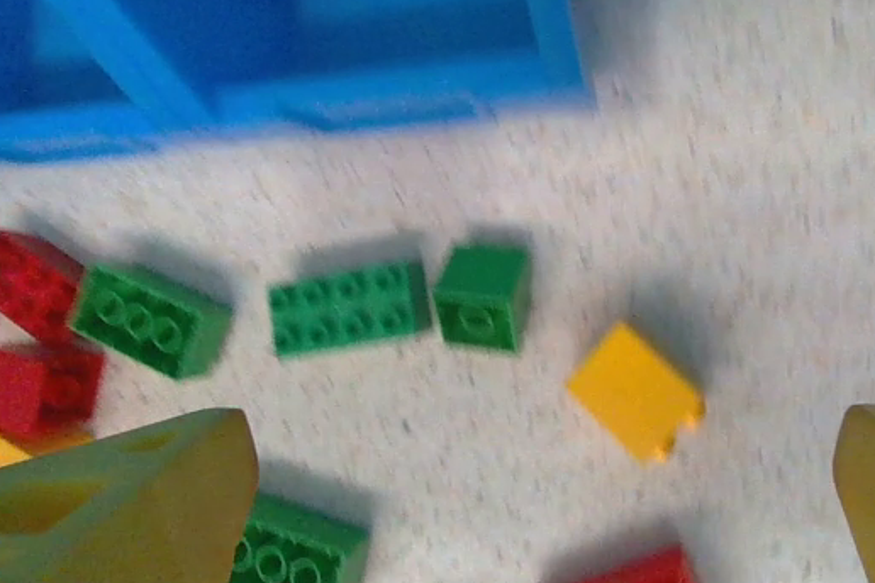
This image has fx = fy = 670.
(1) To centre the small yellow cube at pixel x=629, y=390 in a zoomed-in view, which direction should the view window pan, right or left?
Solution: right
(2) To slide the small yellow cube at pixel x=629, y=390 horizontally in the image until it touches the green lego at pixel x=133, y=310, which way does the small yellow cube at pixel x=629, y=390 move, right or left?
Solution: left
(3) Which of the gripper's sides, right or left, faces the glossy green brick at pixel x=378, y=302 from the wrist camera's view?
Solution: left
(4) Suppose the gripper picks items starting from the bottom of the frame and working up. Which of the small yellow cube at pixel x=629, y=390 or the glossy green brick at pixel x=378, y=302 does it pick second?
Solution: the glossy green brick
